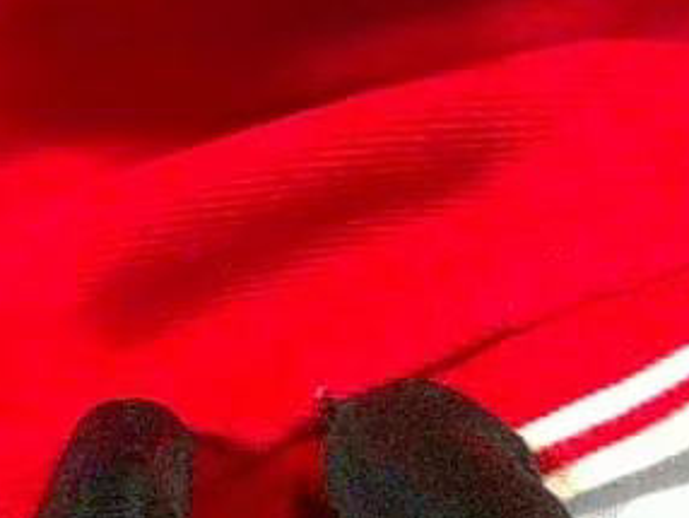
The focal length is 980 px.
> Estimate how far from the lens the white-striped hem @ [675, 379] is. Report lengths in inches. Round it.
4 in
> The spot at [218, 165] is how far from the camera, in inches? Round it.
4 in
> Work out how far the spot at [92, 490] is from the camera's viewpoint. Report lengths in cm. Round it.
8 cm
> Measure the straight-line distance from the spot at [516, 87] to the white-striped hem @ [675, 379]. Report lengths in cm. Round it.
4 cm
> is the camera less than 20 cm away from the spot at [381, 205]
yes
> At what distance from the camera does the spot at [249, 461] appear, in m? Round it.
0.11 m
